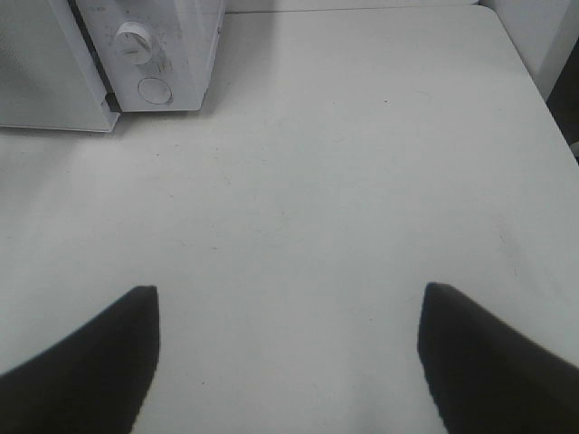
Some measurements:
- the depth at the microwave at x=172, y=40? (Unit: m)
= 0.451
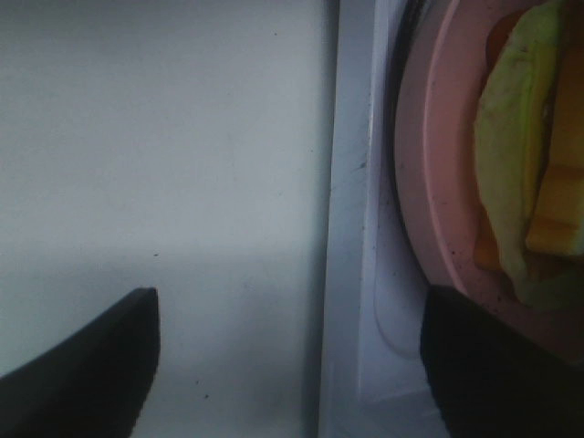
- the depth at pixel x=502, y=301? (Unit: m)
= 0.230
